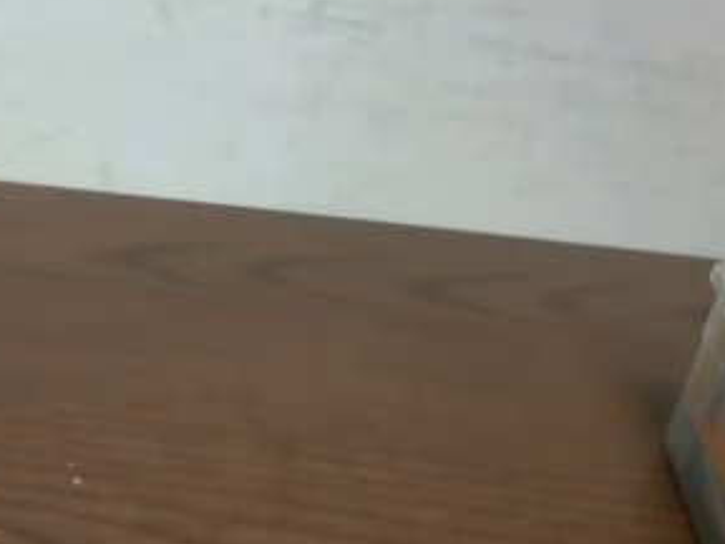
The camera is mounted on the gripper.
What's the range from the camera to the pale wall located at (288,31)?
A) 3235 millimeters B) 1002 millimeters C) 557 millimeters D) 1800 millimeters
C
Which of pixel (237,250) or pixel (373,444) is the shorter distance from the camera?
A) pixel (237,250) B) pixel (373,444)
B
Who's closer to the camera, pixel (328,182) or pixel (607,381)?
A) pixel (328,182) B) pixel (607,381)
B
